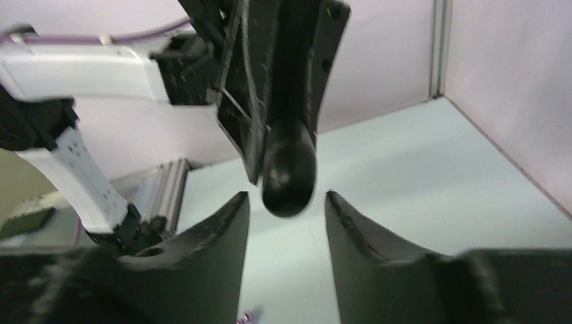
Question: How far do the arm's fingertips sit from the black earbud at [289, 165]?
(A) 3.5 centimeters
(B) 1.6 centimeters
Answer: A

